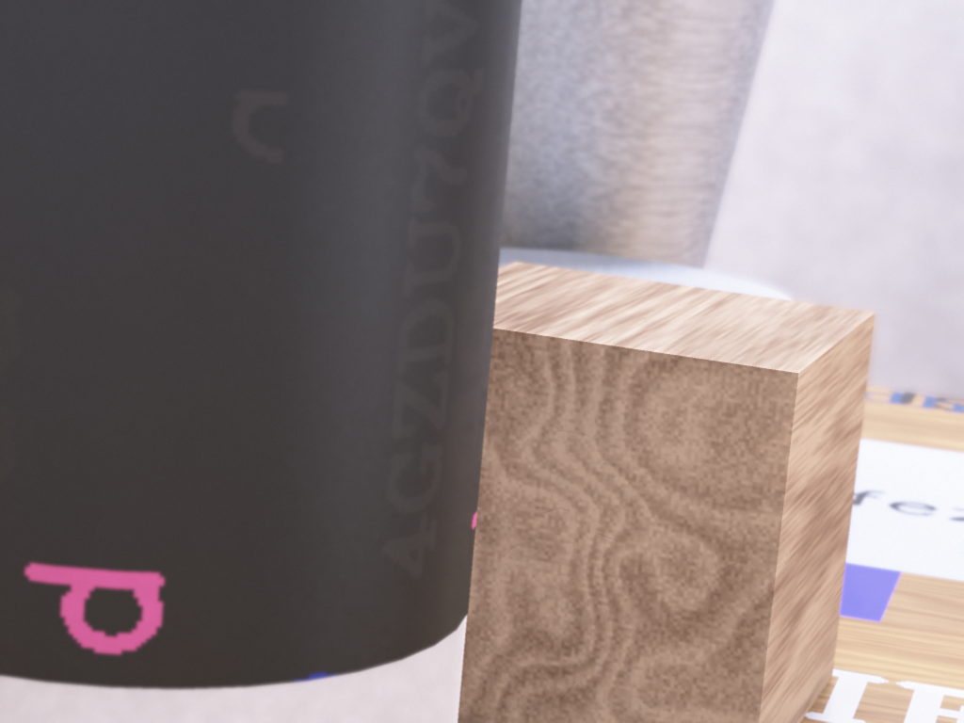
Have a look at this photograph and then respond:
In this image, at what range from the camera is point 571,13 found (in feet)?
1.549

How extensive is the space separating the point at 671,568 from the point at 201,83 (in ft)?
0.406

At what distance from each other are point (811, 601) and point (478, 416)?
0.370ft

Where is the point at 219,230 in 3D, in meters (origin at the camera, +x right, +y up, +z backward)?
(-0.020, 0.010, -0.180)

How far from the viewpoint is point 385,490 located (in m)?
0.193

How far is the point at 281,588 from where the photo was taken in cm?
18.8

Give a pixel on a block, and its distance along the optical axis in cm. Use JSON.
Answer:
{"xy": [661, 502], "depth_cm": 28.3}

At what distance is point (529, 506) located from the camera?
289mm

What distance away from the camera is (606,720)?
0.290 metres

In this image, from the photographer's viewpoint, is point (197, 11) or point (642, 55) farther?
point (642, 55)

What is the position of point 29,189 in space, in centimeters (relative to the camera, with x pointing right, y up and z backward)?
(-3.4, 1.3, -17.9)

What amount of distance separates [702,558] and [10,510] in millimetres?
118

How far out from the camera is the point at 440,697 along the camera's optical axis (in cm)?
20.6

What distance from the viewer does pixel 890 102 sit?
101.39 inches

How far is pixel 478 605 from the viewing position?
11.54 inches

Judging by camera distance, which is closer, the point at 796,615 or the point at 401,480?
the point at 401,480

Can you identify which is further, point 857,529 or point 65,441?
point 857,529

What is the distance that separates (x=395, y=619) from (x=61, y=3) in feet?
0.187
